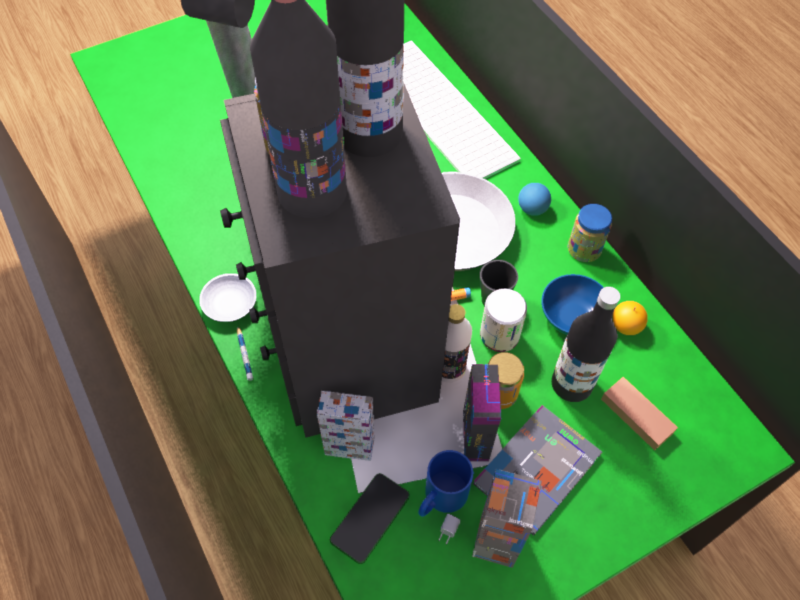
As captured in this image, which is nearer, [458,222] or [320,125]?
[320,125]

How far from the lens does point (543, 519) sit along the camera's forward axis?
1.328m

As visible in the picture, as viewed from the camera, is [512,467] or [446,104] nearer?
[512,467]

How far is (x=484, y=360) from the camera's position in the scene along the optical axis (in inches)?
58.96

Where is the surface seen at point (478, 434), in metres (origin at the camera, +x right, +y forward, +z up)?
(0.125, 1.291, -0.214)

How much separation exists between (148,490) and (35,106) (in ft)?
5.883

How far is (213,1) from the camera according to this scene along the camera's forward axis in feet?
3.731

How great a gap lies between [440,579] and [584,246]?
2.232 ft

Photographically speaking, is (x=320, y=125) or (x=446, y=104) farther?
(x=446, y=104)

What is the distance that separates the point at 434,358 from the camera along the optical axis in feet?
4.256

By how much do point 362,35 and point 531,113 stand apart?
0.924 m

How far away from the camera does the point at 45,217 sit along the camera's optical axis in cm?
193.0

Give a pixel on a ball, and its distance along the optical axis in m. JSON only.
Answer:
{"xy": [534, 199], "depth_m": 1.623}

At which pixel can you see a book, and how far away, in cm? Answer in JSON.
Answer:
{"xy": [544, 460], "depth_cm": 138.1}

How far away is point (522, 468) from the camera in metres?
1.373

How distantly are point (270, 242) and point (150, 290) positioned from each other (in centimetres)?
145.5

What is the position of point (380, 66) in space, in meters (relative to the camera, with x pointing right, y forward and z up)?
(-0.022, 0.930, 0.268)

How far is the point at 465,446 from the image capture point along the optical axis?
1376 millimetres

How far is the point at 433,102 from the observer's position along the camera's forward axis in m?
1.819
